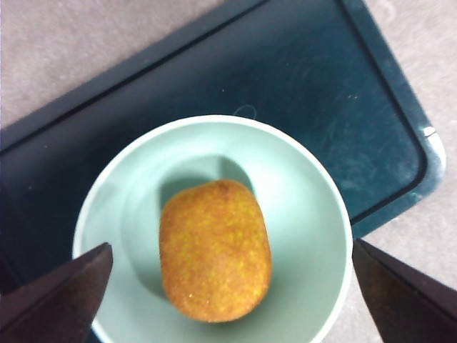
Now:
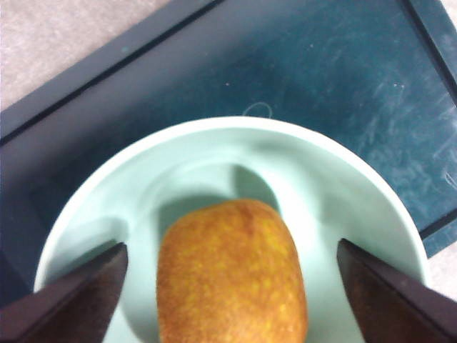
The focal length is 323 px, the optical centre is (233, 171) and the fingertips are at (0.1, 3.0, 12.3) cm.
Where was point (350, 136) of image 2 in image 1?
[315, 133]
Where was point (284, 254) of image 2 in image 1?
[251, 213]
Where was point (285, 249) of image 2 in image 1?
[252, 210]
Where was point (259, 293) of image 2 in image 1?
[234, 241]
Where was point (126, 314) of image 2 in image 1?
[134, 267]
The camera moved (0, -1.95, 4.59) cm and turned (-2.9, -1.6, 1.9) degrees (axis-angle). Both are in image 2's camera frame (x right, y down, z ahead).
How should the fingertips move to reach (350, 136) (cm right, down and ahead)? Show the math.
Same point in image 1: (315, 133)
Lens distortion: small
Corrected for the turn = (315, 133) rotated by (2.9, 1.6, -1.9) degrees = (324, 113)
Shift in x = 324 - 350 = -26 px
Pixels from centre = 324 - 233 = 91 px
Depth = (focal length * move right - pixels from centre * move ahead) / shift = (323 * 0 - 91 * 4.59) / (-26) = (0 - 417.69) / (-26) = -417.69 / (-26) = 16.1 cm
Right of the camera = (x - centre x) * depth / focal length = (350 - 233) * 16.1 / 323 = 5.8 cm
Down from the camera = (y - centre y) * depth / focal length = (136 - 171) * 16.1 / 323 = -1.7 cm
Offset = (right, down, depth) - fingertips = (5.8, -1.7, 16.1) - (0.1, 3.0, 12.3) = (5.7, -4.7, 3.8) cm
Between the fingers? no
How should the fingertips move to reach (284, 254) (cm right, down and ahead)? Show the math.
Same point in image 1: (251, 213)
Lens distortion: small
Corrected for the turn = (251, 213) rotated by (2.9, 1.6, -1.9) degrees = (261, 196)
Shift in y = 196 - 254 = -58 px
Pixels from centre = 196 - 171 = 25 px
Depth = (focal length * move down - pixels from centre * move ahead) / shift = (323 * (-1.95) - 25 * 4.59) / (-58) = (-629.85 - 114.75) / (-58) = -744.6 / (-58) = 12.8 cm
Right of the camera = (x - centre x) * depth / focal length = (284 - 233) * 12.8 / 323 = 2.0 cm
Down from the camera = (y - centre y) * depth / focal length = (254 - 171) * 12.8 / 323 = 3.3 cm
Offset = (right, down, depth) - fingertips = (2.0, 3.3, 12.8) - (0.1, 3.0, 12.3) = (1.9, 0.3, 0.5) cm
Between the fingers? yes
